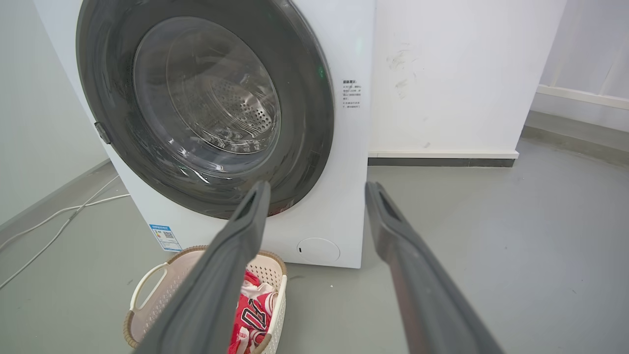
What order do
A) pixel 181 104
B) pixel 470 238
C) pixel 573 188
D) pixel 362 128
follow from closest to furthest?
1. pixel 362 128
2. pixel 181 104
3. pixel 470 238
4. pixel 573 188

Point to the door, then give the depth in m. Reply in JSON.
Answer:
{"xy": [304, 98], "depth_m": 0.377}

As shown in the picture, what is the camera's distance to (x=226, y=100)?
1.591ft

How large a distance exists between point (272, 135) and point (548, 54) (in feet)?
3.329

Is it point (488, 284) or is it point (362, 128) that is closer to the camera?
point (362, 128)

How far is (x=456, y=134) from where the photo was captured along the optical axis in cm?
100.7

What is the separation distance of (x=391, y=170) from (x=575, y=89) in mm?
1089

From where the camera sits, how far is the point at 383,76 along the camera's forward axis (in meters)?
0.926

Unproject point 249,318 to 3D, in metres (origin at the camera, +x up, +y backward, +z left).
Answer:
(-0.302, -0.495, 0.129)

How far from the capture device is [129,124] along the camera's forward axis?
48.7cm

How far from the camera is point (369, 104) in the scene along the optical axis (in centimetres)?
40.8

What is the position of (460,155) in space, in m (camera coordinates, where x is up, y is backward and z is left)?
(0.073, -1.044, -0.643)

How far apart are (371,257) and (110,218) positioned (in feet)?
3.373

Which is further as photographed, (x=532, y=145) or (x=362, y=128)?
(x=532, y=145)

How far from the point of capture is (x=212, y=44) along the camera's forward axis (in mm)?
404

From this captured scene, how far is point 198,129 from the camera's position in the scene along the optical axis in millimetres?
538

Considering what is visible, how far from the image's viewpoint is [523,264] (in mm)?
647

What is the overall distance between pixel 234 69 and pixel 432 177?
35.82 inches
